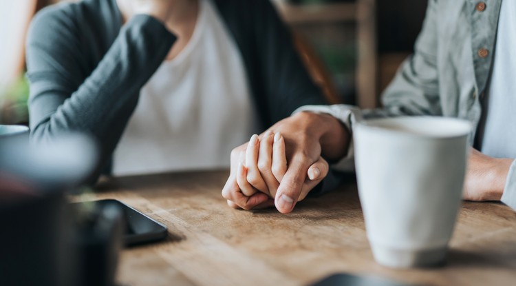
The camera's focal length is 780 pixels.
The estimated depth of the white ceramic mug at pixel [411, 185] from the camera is 0.568 meters.
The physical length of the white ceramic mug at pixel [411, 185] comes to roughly 0.111 meters.
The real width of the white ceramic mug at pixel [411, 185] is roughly 0.076 meters.
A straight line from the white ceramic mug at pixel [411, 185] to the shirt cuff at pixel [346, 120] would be 0.323 meters long.
